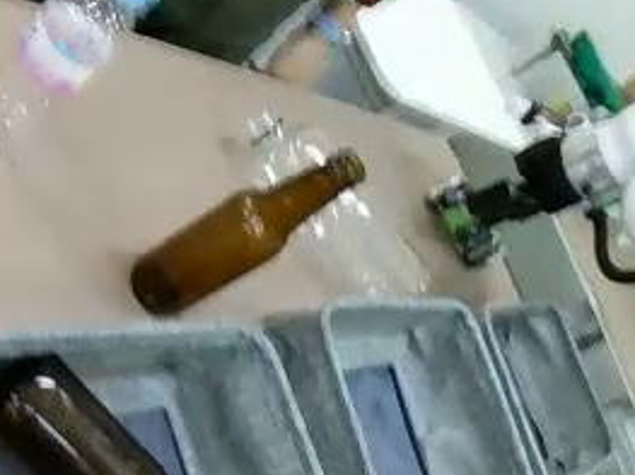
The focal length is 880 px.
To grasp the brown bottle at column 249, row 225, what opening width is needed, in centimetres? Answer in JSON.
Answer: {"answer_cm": 4.8}
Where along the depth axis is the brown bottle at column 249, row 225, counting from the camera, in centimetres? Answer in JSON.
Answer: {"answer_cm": 57.1}
